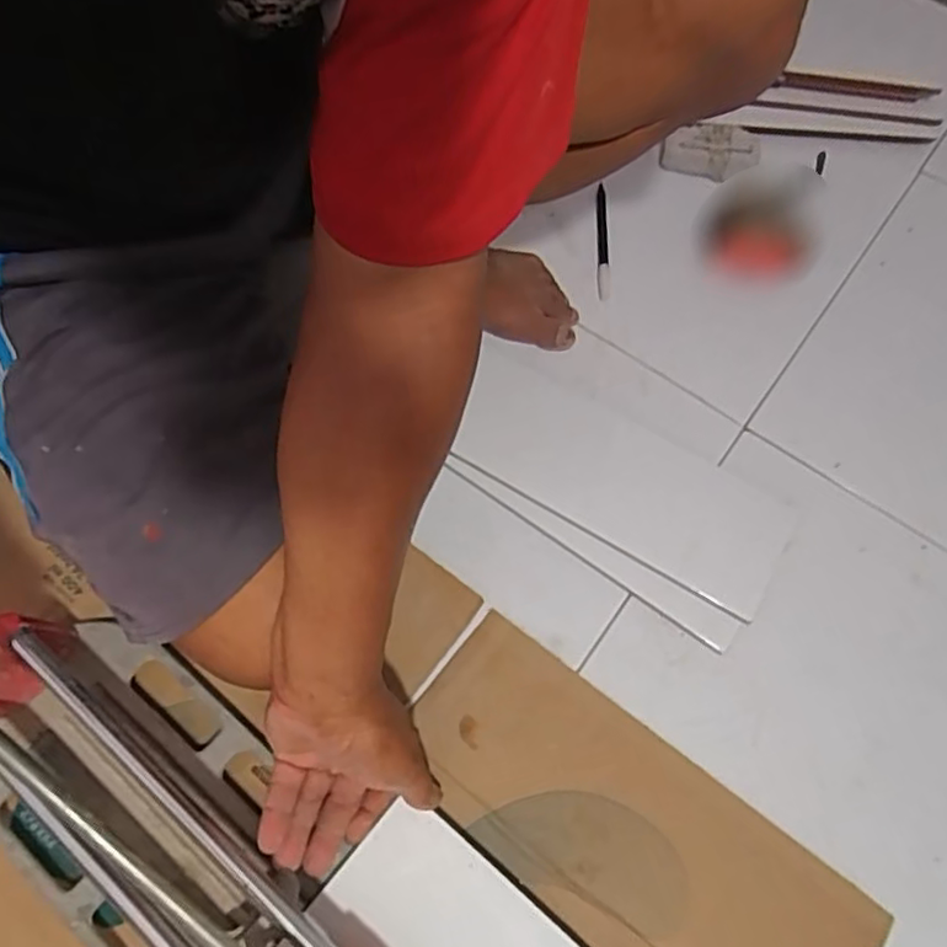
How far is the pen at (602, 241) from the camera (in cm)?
72.5
